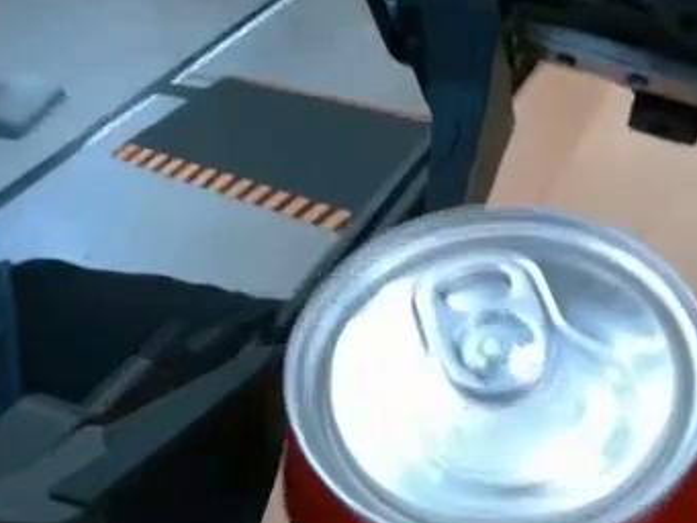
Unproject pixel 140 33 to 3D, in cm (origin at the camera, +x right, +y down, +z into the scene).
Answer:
(-69.2, -77.5, 239.2)

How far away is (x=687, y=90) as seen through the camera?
0.488 ft

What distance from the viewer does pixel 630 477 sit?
0.064m

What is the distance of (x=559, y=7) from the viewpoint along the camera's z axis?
0.512 ft

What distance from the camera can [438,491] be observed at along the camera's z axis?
0.225ft

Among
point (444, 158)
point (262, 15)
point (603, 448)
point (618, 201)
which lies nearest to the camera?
point (603, 448)

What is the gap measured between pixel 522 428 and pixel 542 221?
0.029 m

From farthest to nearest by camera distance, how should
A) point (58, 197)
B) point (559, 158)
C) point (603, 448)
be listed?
point (58, 197) → point (559, 158) → point (603, 448)

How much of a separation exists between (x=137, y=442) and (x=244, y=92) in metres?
1.980

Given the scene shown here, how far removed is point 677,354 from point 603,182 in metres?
0.228

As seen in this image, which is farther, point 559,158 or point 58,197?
point 58,197

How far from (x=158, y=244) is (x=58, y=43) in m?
1.283

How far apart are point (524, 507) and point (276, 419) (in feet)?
0.148

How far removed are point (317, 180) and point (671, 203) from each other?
53.40 inches

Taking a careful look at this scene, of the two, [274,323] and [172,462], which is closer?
[172,462]

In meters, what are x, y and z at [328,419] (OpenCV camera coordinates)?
(-0.002, 0.018, 0.077)

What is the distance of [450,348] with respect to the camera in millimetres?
76

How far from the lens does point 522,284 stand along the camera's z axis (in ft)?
0.260

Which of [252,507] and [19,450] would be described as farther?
[19,450]

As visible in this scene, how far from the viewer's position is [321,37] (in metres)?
2.173

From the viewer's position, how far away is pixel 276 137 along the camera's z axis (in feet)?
5.790

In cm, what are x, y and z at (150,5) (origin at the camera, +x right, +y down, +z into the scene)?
(-71.3, -94.6, 258.7)

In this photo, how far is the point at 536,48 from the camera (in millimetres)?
162
